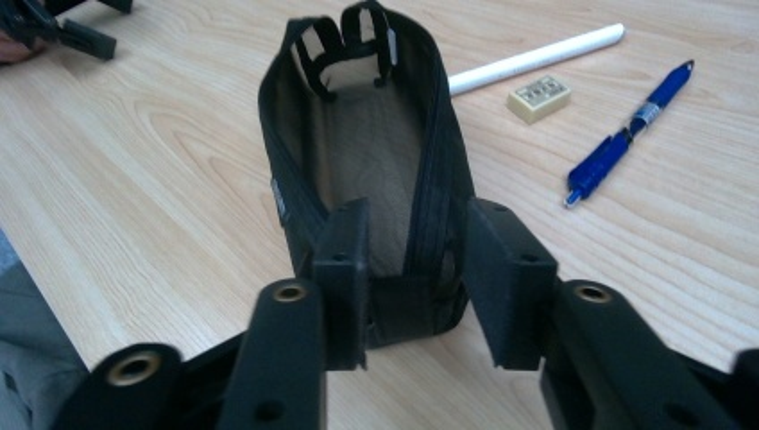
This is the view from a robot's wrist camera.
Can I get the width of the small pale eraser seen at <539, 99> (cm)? 2.4
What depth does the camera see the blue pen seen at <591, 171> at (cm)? 21.1
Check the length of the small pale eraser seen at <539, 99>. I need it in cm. 3.6
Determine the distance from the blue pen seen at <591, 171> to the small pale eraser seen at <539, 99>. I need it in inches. 2.4
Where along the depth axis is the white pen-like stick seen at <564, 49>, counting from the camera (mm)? 274
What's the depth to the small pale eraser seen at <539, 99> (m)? 0.243
